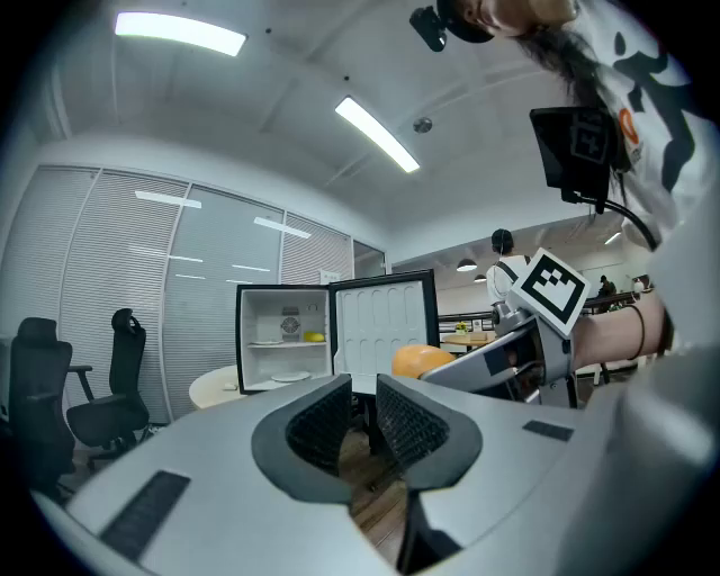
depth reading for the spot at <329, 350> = 0.70 m
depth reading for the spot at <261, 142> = 1.68 m
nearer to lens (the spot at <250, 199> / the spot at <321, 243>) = the spot at <250, 199>
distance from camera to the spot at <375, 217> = 3.14 m
